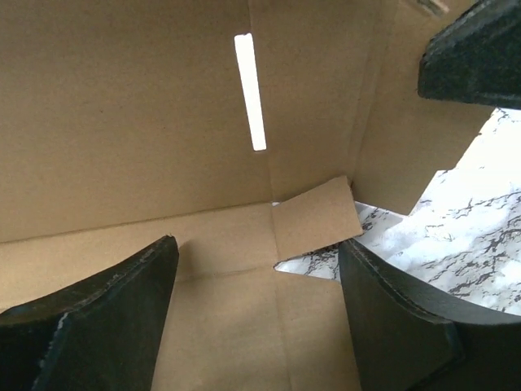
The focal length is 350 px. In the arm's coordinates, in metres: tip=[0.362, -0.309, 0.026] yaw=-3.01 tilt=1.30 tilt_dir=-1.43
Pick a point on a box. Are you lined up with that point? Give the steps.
Box: at (91, 156)
Spot straight below the gripper: (258, 249)
Offset right in the picture: about -0.054 m
Offset up in the picture: about 0.019 m
Picture right, in the arm's axes = (cos(yaw), sin(yaw)) = (cos(-3.01), sin(-3.01)) = (-0.991, -0.131)
Picture up, in the arm's axes = (-sin(yaw), cos(yaw)) = (0.131, -0.991)
Move = offset right * picture right + offset up * picture up = -0.054 * (-0.991, -0.131) + 0.019 * (0.131, -0.991) = (0.056, -0.012) m
Target = tip + move = (0.362, -0.309) + (0.056, -0.012) = (0.418, -0.321) m
Length of the move = sqrt(0.056^2 + (-0.012)^2) = 0.057 m
Lined up (within 0.02 m)? 0.057 >= 0.02, so no
